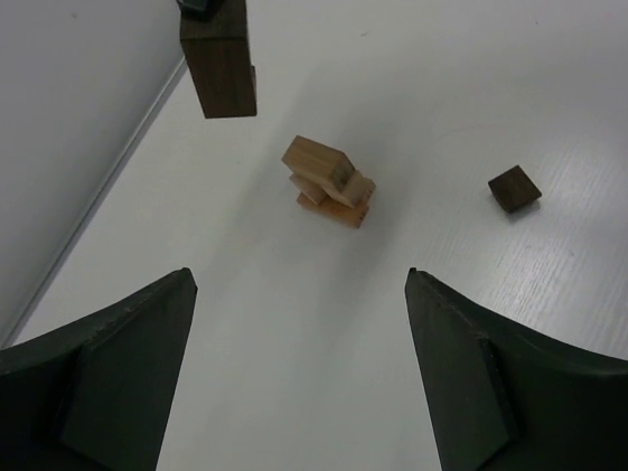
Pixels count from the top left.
If I'm looking through this camera, how far away is the spot at pixel 373,465?
A. 56.1 cm
B. 22.4 cm
C. 35.5 cm
D. 88.7 cm
C
Find the distance between the spot at pixel 325,130 and the camera.
A. 99.5 cm
B. 50.2 cm
B
At what distance from the camera does the spot at pixel 264,224 appear?
A. 24.6 cm
B. 49.1 cm
B
How far back from the lens is the spot at pixel 556,161?
A. 37.6 cm
B. 76.2 cm
C. 154.6 cm
A
